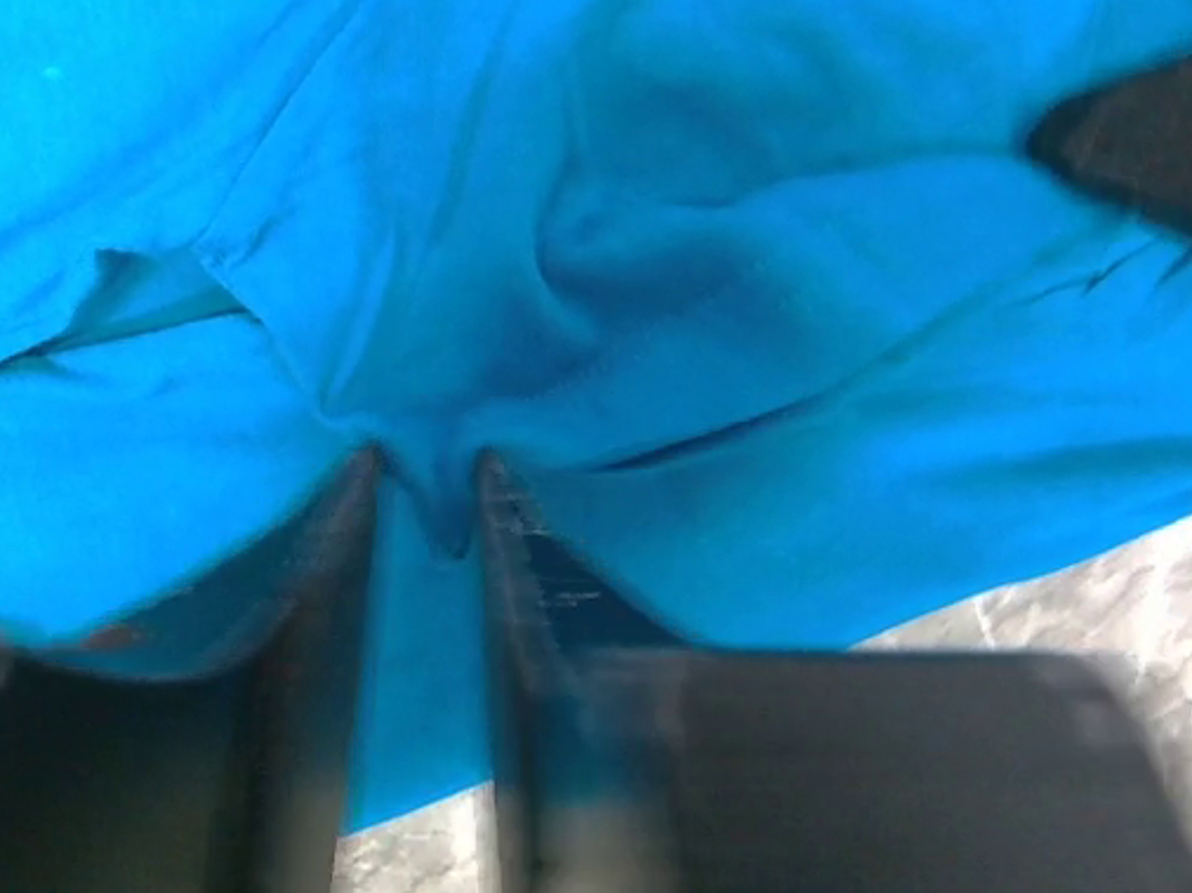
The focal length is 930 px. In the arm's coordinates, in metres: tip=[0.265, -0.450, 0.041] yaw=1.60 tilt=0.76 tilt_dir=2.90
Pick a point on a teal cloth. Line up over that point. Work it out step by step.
Teal cloth: at (187, 144)
Where the gripper would land: (410, 450)
Gap right in the image ≈ -0.036 m
Gap up in the image ≈ 0.052 m
Image right, in the arm's axes = (cos(yaw), sin(yaw)) = (cos(1.60), sin(1.60)) = (-0.029, 1.000)
Image up, in the arm's axes = (-sin(yaw), cos(yaw)) = (-1.000, -0.029)
Move = gap right × image right + gap up × image up = -0.036 × (-0.029, 1.000) + 0.052 × (-1.000, -0.029) = (-0.051, -0.038) m
Target = tip + move = (0.265, -0.450) + (-0.051, -0.038) = (0.214, -0.488) m
Length of the move = √((-0.051)² + (-0.038)²) = 0.064 m
Lined up to begin with (within 0.02 m)? 0.064 ≥ 0.02, so no
